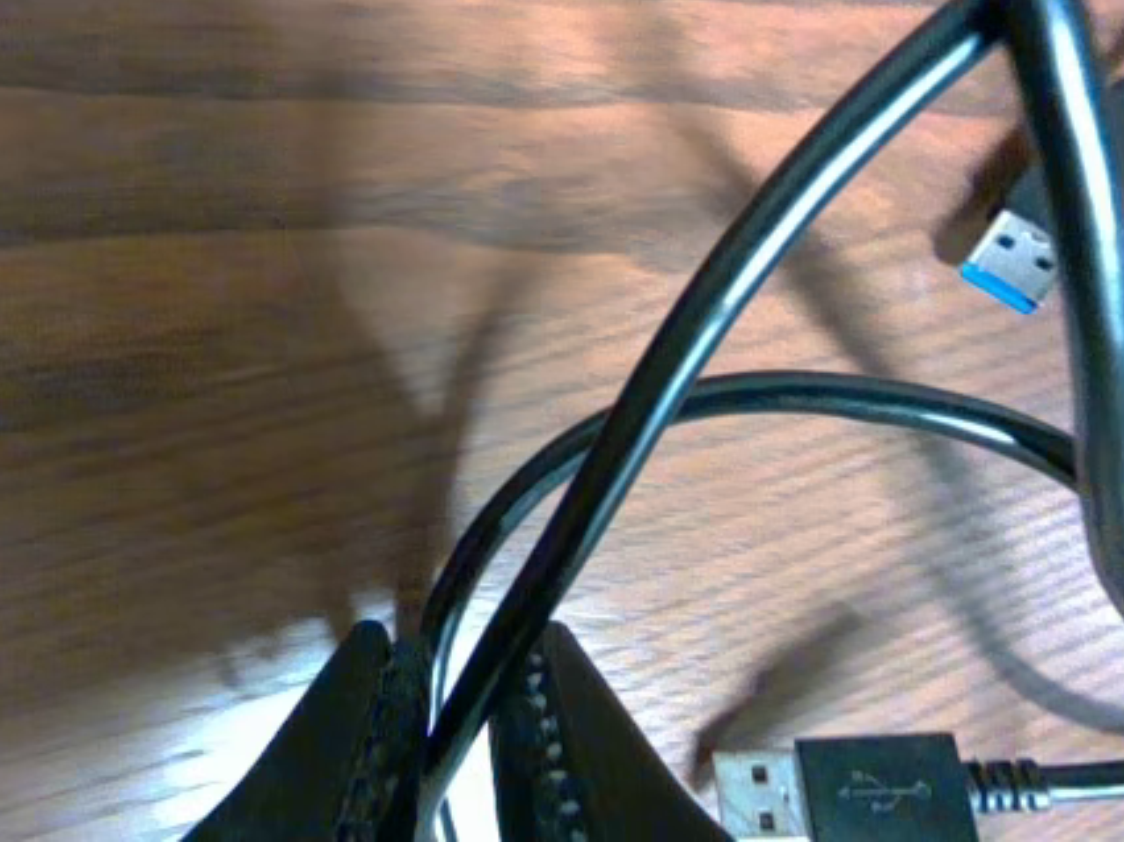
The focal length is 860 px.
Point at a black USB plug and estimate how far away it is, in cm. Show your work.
Location: (864, 787)
Endpoints: (718, 787), (967, 787)
Size in the image = 967 - 718 = 249 px
Real size ≈ 3.4 cm
Distance = focal length * real size / size in the image = 860 * 3.4 / 249 = 11.7 cm
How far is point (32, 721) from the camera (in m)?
0.10
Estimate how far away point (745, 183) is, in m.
0.12
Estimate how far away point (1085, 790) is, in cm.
13.9
